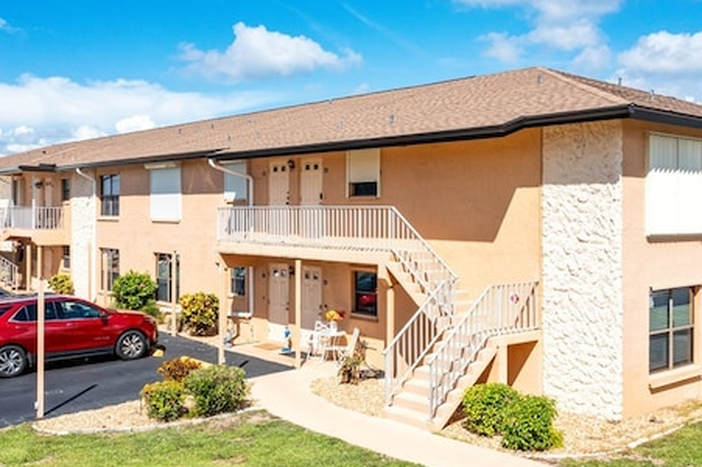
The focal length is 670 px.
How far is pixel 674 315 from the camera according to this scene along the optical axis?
491 inches

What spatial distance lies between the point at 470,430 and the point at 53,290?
21298mm

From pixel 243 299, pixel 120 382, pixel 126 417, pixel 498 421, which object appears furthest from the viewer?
pixel 243 299

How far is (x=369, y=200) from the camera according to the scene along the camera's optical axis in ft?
53.3

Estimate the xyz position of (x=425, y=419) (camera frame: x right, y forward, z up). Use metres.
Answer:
(1.25, 11.12, -3.11)

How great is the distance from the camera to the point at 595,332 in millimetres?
11561

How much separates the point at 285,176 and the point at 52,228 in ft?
46.9

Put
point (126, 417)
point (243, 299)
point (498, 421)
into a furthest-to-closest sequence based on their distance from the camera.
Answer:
point (243, 299)
point (126, 417)
point (498, 421)

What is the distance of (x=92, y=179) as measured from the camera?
88.2 ft

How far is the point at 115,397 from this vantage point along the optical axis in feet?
45.3

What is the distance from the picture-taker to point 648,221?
1171 centimetres

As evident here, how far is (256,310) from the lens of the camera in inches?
790

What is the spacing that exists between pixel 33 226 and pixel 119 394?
16671 mm

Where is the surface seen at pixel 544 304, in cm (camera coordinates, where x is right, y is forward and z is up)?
(362, 1233, -133)

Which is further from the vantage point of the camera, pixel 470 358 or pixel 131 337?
pixel 131 337

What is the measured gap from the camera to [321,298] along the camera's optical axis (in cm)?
1801

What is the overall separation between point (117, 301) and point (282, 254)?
9.46 meters

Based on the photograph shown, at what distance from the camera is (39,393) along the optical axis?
1237 cm

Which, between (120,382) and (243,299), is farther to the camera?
(243,299)

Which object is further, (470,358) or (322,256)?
(322,256)

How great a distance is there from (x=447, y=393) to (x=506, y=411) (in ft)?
4.58

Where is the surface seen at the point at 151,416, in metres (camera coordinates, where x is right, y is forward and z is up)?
(-3.52, 12.18, -3.25)

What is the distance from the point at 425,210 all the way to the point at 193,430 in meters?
6.68
